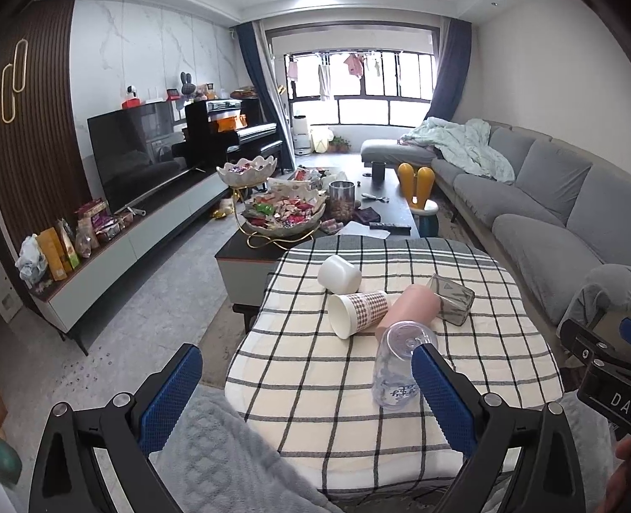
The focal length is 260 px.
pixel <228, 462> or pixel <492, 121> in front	pixel <228, 462>
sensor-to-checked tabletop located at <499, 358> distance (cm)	33
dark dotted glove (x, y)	Dark dotted glove not visible.
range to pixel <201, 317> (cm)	114
